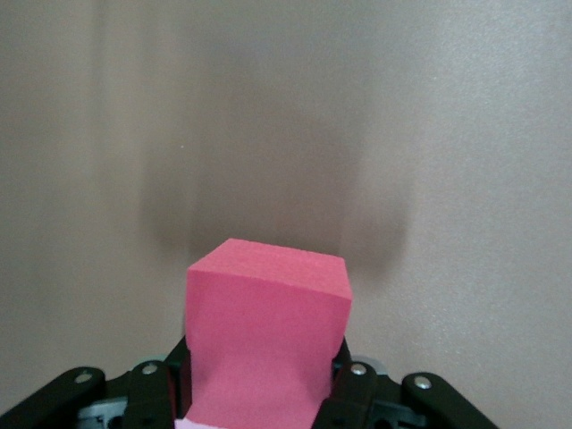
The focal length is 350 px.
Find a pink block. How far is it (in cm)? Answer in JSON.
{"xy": [269, 306], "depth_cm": 11.9}
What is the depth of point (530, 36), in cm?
15.6
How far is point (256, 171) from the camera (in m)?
0.191
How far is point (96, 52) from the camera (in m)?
0.206
